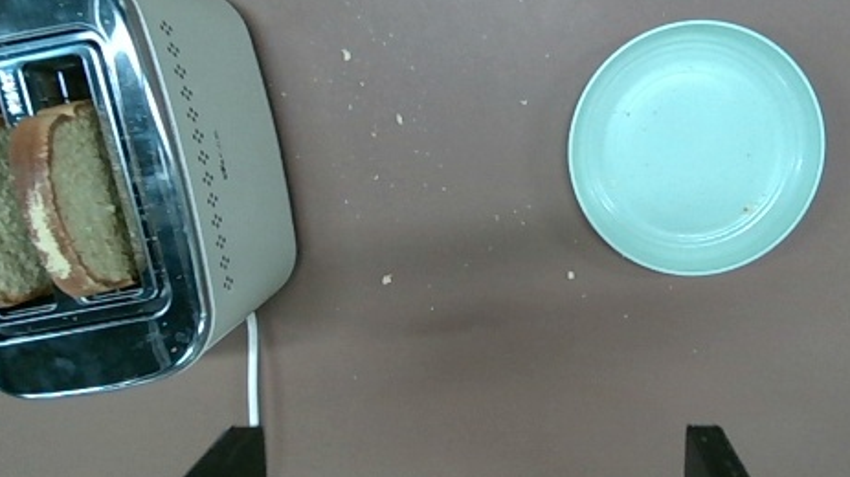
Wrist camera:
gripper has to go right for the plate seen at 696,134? yes
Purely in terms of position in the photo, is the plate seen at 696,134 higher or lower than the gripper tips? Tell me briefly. In the photo, the plate seen at 696,134 appears higher than the gripper tips.
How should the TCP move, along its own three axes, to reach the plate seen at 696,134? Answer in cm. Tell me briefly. It's 14.7cm right, 5.6cm up and 40.1cm forward in the gripper's frame.
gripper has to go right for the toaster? no
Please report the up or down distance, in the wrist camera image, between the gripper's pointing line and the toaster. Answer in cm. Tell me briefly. Approximately 11.7cm up.
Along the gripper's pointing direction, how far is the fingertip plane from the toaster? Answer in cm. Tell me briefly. About 22.4cm along the axis.
